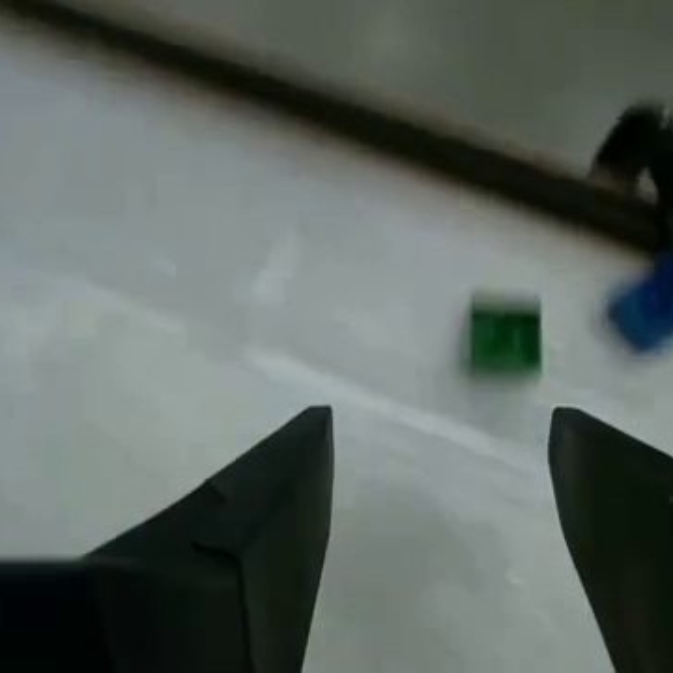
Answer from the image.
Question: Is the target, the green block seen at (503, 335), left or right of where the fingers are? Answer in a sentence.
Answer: To line up with the green block seen at (503, 335), the gripper must shift right.

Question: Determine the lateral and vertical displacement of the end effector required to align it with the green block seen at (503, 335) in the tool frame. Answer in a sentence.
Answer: To center the green block seen at (503, 335) on the tool axis, the gripper moves 4.3 cm right and 4.0 cm down.

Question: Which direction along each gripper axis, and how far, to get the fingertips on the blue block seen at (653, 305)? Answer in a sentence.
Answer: The fingertips will meet the blue block seen at (653, 305) after a gripper-frame move of 10.9 cm right, 2.6 cm down and 16.4 cm forward.

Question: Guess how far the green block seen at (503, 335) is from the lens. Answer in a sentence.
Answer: Relative to the camera, the green block seen at (503, 335) sits at a depth of 27.7 cm.

